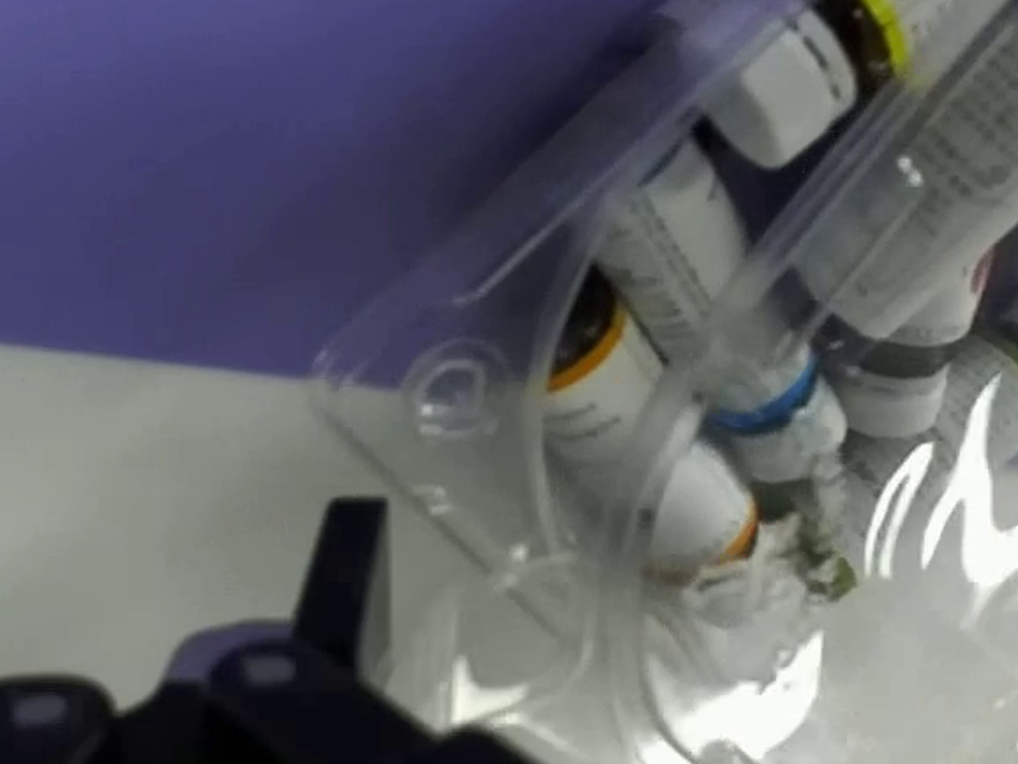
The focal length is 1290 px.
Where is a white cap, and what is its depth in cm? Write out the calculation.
Pixel: (787, 96)
Edge pixels: (730, 146), (842, 46)
Size in the image = √((842 - 730)² + (146 - 46)²) = 150 px
Real size ≈ 2.1 cm
Depth = focal length · real size / size in the image = 1290 · 2.1 / 150 = 18.1 cm
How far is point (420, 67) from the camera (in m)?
0.206
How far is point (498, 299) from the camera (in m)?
0.219
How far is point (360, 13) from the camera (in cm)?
19.9
